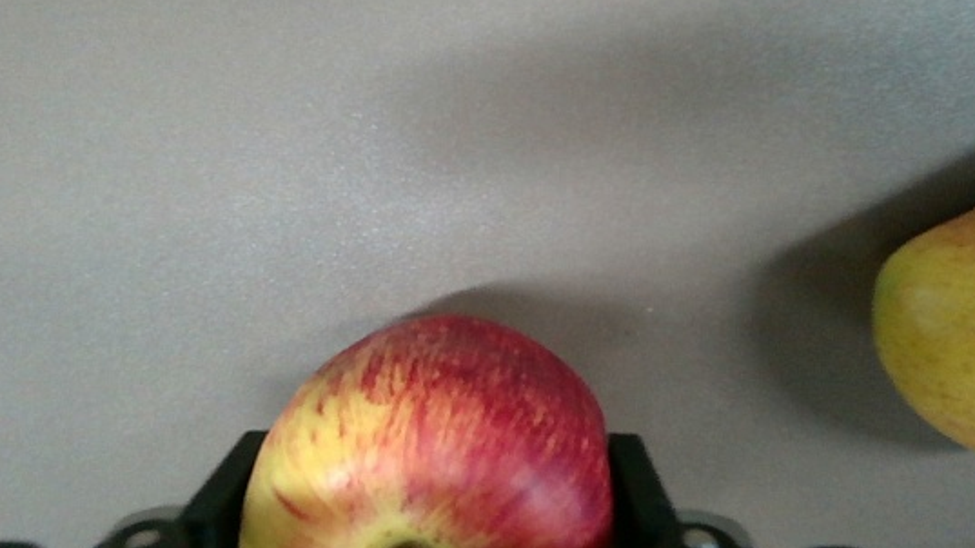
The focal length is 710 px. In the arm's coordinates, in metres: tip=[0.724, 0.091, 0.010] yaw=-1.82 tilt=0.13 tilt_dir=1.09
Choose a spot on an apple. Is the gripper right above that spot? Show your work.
Apple: at (427, 494)
Going straight down, the gripper lands at: (441, 484)
Gap right in the image ≈ 0.008 m
Gap up in the image ≈ 0.021 m
Image right, in the arm's axes = (cos(yaw), sin(yaw)) = (cos(-1.82), sin(-1.82)) = (-0.247, -0.969)
Image up, in the arm's axes = (-sin(yaw), cos(yaw)) = (0.969, -0.247)
Move = gap right · image right + gap up · image up = 0.008 · (-0.247, -0.969) + 0.021 · (0.969, -0.247) = (0.018, -0.013) m
Goal = tip + move = (0.724, 0.091) + (0.018, -0.013) = (0.742, 0.078) m
Distance to move = √(0.018² + (-0.013)²) = 0.022 m
Lined up (within 0.02 m)? 0.022 ≥ 0.02, so no
